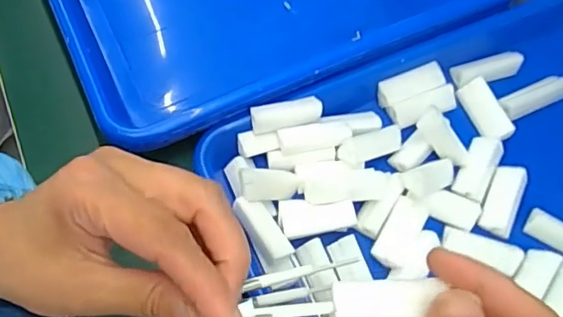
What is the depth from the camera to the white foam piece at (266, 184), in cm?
34.8
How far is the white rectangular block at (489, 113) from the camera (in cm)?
37.5
